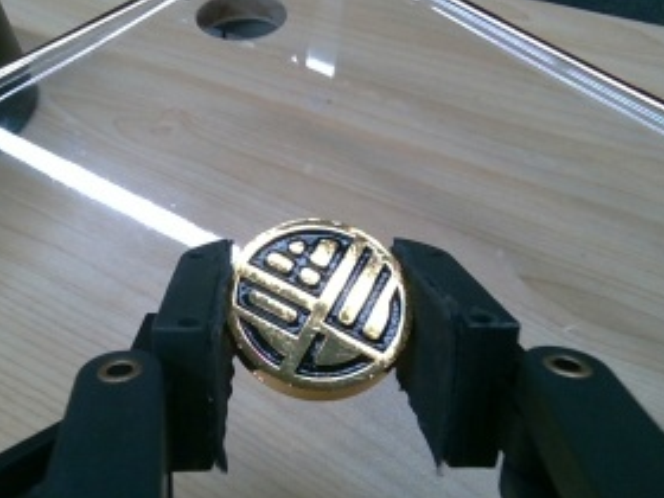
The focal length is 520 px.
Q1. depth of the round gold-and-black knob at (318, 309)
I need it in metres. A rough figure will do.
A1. 0.08 metres, roughly.

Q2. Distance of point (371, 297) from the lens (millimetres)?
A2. Roughly 87 millimetres from the viewpoint.

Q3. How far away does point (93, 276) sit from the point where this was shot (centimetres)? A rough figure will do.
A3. It's 18 centimetres away.

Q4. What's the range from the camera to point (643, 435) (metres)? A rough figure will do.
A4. About 0.06 metres from the camera.

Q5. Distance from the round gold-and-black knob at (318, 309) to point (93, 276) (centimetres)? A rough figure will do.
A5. About 12 centimetres apart.

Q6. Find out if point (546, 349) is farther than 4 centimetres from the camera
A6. Yes.

